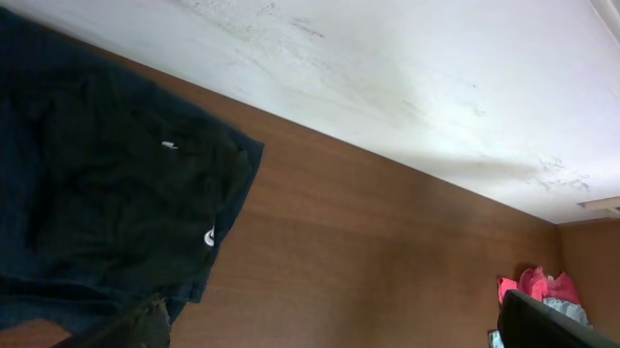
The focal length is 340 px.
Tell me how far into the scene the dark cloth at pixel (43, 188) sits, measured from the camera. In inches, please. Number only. 11.0
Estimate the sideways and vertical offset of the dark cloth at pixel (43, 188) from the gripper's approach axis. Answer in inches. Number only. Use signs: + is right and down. (-9.5, 1.9)
